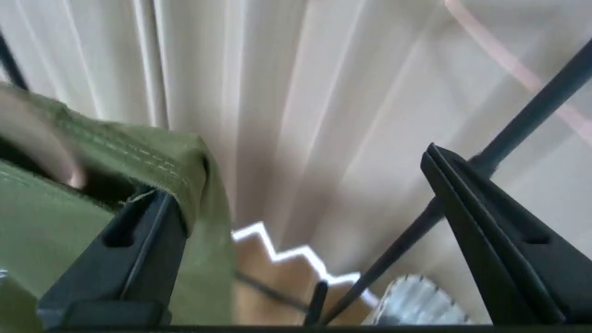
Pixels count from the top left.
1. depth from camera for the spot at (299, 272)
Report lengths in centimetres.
Close to 101 centimetres.
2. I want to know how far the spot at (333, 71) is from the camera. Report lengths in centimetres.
Close to 59 centimetres.
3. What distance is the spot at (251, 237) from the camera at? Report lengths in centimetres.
About 105 centimetres.
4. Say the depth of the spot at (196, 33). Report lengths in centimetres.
Roughly 60 centimetres.
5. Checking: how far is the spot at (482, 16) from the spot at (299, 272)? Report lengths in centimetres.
roughly 86 centimetres
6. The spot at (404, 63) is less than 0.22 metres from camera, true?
no
